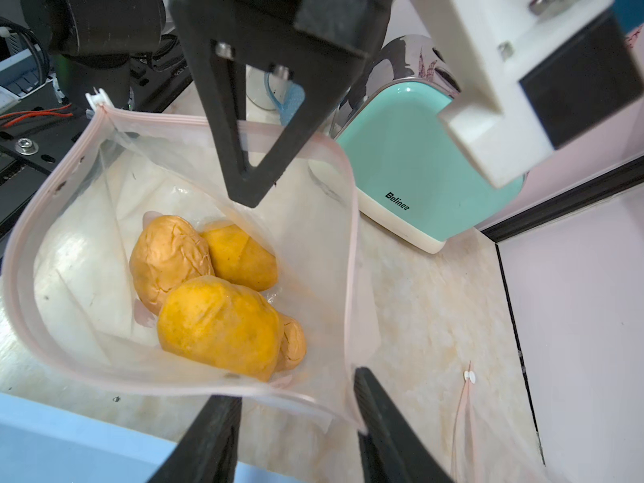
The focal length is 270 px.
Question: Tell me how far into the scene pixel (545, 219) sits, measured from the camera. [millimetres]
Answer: 641 millimetres

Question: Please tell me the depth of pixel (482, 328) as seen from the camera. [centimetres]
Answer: 51.3 centimetres

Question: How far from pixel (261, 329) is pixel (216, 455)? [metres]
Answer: 0.099 metres

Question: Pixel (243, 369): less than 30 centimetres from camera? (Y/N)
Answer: Y

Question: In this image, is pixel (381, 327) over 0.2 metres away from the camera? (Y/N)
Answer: Y

